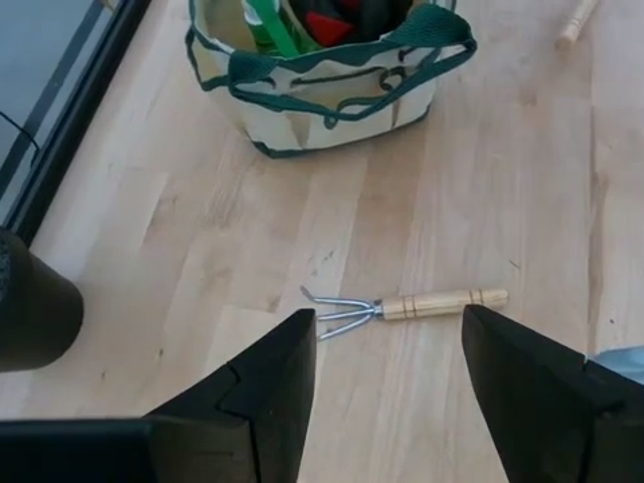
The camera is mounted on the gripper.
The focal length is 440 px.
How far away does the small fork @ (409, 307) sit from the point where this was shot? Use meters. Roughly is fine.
Around 0.32 meters.
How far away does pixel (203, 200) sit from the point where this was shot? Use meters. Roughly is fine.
Around 0.40 meters.
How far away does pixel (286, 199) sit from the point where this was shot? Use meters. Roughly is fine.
Around 0.39 meters.
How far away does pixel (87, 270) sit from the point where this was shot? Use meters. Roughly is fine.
Around 0.40 meters.
